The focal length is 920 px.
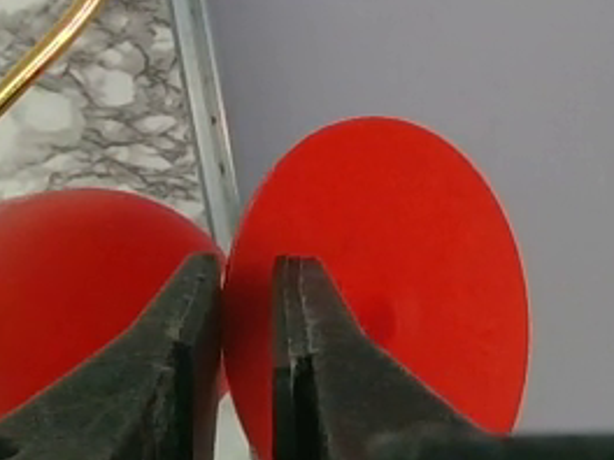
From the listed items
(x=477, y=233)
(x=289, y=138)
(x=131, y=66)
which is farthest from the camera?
(x=289, y=138)

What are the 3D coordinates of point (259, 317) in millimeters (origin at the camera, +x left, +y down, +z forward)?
(8, 14, 146)

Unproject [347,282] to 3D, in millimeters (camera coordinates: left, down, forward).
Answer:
(-7, 9, 161)

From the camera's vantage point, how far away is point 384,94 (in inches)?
19.17

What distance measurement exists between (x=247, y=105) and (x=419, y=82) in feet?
0.48

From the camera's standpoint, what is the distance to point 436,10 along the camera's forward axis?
0.45 meters

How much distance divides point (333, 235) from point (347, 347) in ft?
0.19

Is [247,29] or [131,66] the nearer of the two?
[131,66]

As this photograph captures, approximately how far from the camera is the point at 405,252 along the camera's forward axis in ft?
0.55

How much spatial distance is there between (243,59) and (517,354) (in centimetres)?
41.9

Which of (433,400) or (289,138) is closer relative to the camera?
(433,400)

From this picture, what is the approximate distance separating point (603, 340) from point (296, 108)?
226 mm

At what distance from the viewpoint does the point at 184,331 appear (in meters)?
0.11

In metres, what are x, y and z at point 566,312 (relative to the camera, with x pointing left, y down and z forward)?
(-0.119, 0.037, 0.426)

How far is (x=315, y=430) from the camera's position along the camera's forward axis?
82mm

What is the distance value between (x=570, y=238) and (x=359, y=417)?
0.35 meters

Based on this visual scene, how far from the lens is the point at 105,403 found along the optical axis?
88mm

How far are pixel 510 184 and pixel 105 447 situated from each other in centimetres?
37.9

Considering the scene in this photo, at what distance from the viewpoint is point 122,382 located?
92mm

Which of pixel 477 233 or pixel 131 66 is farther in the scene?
pixel 131 66

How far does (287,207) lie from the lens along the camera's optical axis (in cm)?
15.4

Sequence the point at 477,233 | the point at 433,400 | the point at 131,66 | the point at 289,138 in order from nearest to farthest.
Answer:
1. the point at 433,400
2. the point at 477,233
3. the point at 131,66
4. the point at 289,138

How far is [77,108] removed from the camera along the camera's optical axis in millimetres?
497
